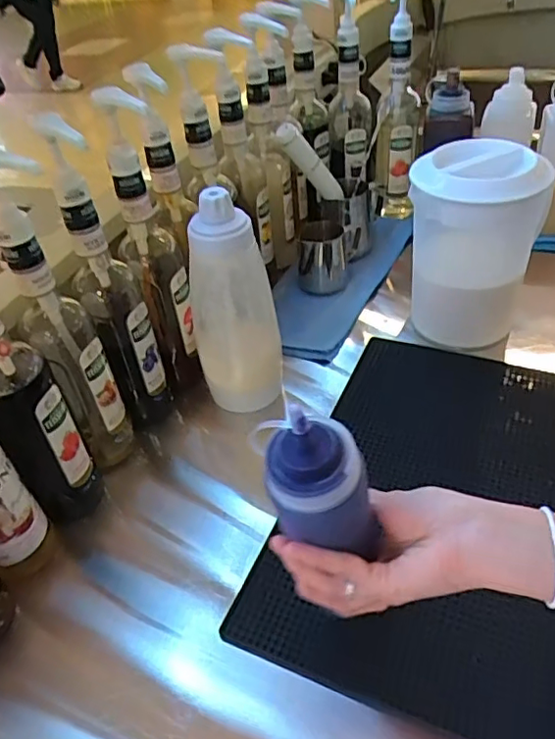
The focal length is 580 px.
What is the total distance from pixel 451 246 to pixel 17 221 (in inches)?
19.08

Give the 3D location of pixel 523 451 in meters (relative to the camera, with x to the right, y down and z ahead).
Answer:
(0.323, 0.108, 0.762)

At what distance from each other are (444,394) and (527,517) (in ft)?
1.343

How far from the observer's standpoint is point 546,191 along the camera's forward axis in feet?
2.061

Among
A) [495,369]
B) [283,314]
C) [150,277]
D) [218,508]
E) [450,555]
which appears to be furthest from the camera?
[218,508]

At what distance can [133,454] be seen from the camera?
72.3 cm

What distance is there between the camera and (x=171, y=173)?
2.184 feet

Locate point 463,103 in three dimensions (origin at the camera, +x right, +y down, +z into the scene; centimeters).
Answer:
(28.6, -41.0, 89.1)

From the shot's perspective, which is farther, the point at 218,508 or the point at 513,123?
the point at 218,508

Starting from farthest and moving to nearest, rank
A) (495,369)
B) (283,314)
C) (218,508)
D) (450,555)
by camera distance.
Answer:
(218,508), (283,314), (495,369), (450,555)

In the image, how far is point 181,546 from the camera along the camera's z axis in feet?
3.294

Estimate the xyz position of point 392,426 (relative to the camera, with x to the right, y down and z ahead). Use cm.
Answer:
(15.9, 7.9, 80.1)

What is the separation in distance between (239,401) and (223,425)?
0.114 metres

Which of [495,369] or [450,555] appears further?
[495,369]

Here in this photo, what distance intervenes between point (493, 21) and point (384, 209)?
108.0 cm

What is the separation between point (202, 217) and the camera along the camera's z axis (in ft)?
1.916

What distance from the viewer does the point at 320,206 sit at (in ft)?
3.155

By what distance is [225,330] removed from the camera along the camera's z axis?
0.662m

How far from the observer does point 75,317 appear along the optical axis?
0.584 meters

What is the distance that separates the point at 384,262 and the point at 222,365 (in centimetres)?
39.8

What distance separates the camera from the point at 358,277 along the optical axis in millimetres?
929

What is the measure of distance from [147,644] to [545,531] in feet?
2.745

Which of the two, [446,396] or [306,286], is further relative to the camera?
[306,286]
